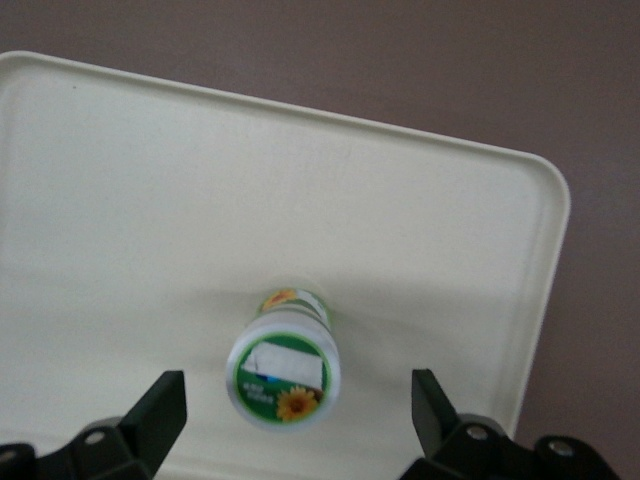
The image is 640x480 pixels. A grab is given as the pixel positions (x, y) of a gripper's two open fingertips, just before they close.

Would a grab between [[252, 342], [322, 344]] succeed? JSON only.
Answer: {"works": false, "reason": "too_narrow"}

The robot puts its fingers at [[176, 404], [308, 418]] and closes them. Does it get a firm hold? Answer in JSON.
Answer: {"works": false, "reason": "slips"}

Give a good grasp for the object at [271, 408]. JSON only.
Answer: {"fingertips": [[216, 342], [357, 364]]}

